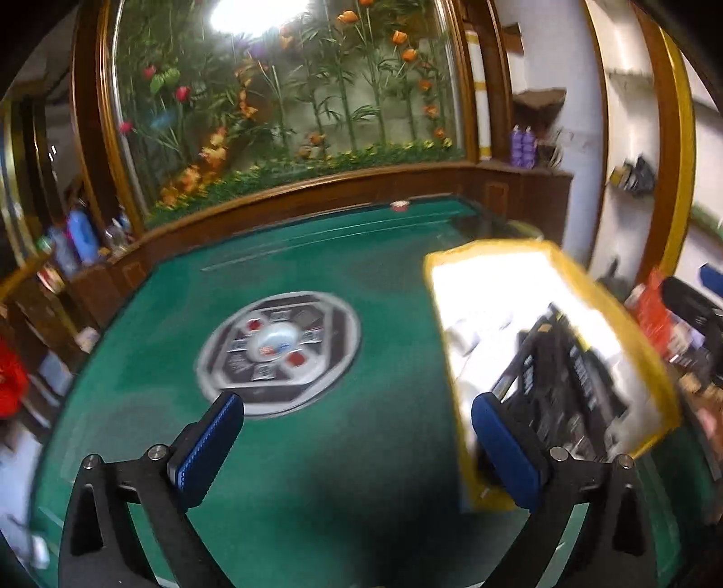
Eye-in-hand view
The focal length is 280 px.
The 3D distance between the point at column 509, row 138 and the round control panel at pixel column 280, row 348 comes to 61 inches.
When the round control panel at pixel column 280, row 348 and the green table at pixel column 294, row 272 are compared by camera distance, the farther is the green table.
The point at column 418, row 257 has a depth from the camera of 16 inches.
The range from the camera to the point at column 382, row 346 is 11 inches.
distance from the point at column 325, row 253 to the green table at pixel column 294, row 272 is roughly 3 inches
Between the point at column 509, row 315 and the point at column 509, row 138, the greater distance from the camera belongs to the point at column 509, row 138.
